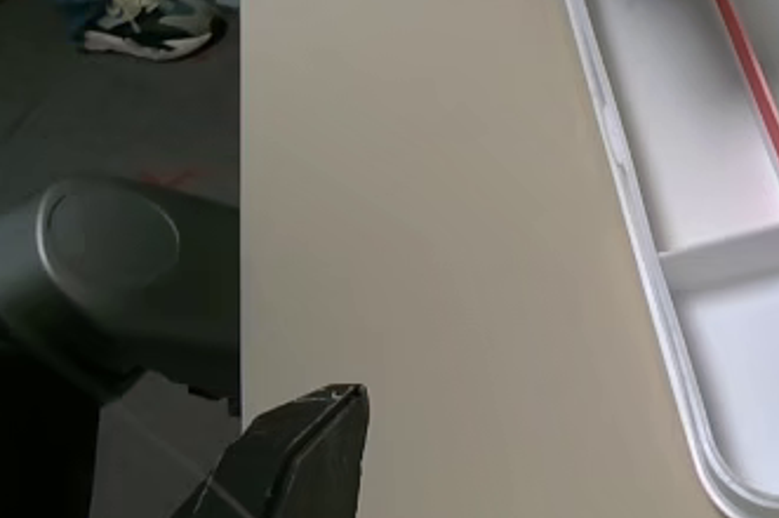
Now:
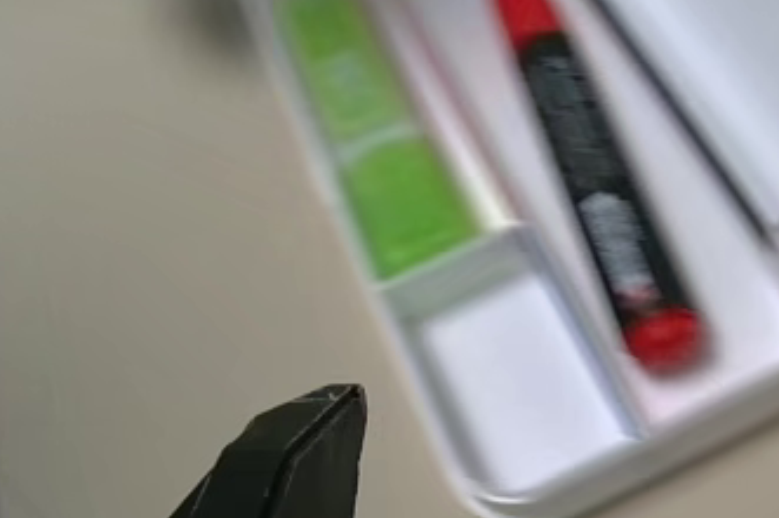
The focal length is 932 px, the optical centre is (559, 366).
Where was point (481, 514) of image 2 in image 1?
[724, 510]
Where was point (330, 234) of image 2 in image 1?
[605, 192]
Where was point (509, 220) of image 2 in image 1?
out of view
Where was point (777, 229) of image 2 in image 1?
out of view
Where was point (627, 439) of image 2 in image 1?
out of view
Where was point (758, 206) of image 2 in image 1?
out of view
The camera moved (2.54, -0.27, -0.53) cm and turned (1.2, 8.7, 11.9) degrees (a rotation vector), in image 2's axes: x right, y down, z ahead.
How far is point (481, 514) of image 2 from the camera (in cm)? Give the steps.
Match in image 1: (724, 510)
Lens distortion: small
With the camera's turn undone = (724, 510) rotated by (-1.2, -8.7, -11.9) degrees = (610, 505)
Disparity in x = 610 - 481 = 129 px
Pixels from centre = 610 - 559 = 51 px
Depth = (focal length * move right - pixels from centre * move ahead) / disparity = (932 * 2.54 - 51 * (-0.53)) / 129 = (2367.28 - (-27.03)) / 129 = 2394.31 / 129 = 18.6 cm
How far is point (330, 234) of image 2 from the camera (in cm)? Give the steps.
Match in image 1: (605, 192)
Lens distortion: small
With the camera's turn undone = (605, 192) rotated by (-1.2, -8.7, -11.9) degrees = (429, 220)
Disparity in x = 429 - 330 = 99 px
Pixels from centre = 429 - 559 = -130 px
Depth = (focal length * move right - pixels from centre * move ahead) / disparity = (932 * 2.54 - (-130) * (-0.53)) / 99 = (2367.28 - 68.9) / 99 = 2298.38 / 99 = 23.2 cm
